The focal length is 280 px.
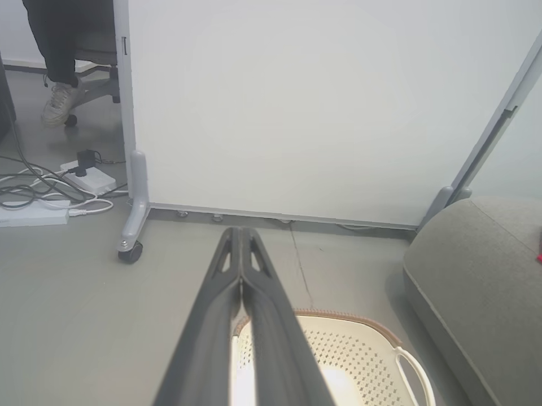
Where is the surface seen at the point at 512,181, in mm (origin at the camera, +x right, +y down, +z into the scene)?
(812, -71, 971)

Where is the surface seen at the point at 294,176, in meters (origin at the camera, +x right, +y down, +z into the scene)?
(0.069, -0.079, 0.838)

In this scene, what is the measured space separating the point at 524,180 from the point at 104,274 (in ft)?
4.409

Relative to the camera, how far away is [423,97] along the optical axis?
762 millimetres

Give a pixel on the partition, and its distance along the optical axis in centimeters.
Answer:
(307, 106), 72.8 centimeters

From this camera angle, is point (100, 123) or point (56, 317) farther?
point (100, 123)

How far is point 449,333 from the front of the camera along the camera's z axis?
57.7 cm

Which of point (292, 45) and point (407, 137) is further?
point (407, 137)

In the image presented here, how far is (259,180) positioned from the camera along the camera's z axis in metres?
0.828

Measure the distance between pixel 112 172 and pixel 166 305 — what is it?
725mm

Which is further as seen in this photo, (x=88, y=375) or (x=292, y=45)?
(x=292, y=45)

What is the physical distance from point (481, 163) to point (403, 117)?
13.42 inches

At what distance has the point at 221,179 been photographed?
810mm

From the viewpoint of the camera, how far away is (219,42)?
616 mm

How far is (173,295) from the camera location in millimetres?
658

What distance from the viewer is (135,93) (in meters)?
0.646

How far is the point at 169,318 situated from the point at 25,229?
21.14 inches

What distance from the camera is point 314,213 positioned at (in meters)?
0.930
